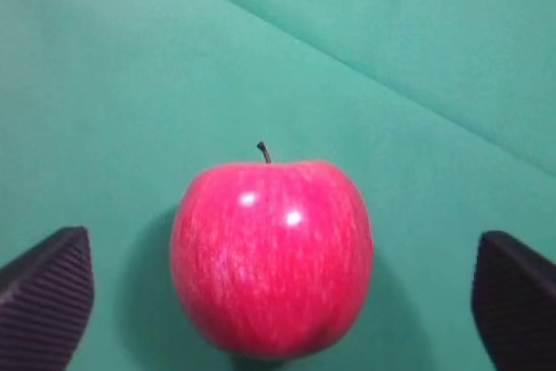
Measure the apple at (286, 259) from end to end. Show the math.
True size ≈ 7.3 cm
Edge pixels: (173, 226), (367, 283)
Size in pixels = √((367 - 173)² + (283 - 226)²) = 202 px
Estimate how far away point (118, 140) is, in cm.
25.5
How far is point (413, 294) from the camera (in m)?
0.244
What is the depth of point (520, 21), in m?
0.273
